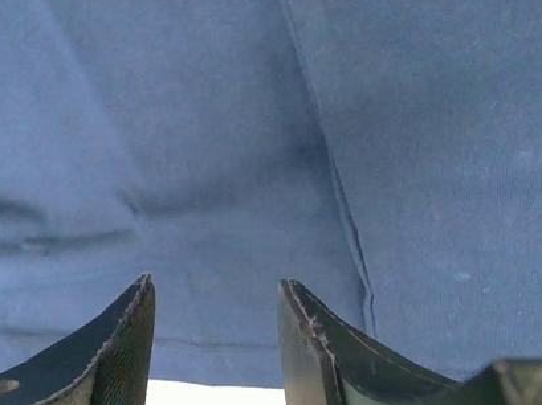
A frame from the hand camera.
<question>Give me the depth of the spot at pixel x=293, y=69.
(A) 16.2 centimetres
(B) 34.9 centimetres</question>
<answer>(A)</answer>
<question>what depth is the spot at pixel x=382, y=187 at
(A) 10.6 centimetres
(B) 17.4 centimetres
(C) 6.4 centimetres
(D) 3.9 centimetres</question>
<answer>(B)</answer>
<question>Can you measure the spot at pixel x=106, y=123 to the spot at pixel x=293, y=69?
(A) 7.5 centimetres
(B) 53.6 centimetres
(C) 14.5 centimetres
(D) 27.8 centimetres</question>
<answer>(A)</answer>
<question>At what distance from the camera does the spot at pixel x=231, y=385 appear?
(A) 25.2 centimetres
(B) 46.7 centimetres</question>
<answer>(A)</answer>
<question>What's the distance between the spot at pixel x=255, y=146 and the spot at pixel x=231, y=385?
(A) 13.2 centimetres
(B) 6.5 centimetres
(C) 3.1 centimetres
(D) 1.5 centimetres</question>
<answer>(A)</answer>
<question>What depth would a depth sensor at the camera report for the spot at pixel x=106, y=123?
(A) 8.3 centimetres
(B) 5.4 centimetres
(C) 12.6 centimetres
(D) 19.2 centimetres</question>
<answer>(D)</answer>
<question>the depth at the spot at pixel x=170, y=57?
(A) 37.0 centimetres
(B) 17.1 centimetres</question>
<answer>(B)</answer>
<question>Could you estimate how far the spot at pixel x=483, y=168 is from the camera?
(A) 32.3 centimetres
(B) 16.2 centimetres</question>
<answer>(B)</answer>
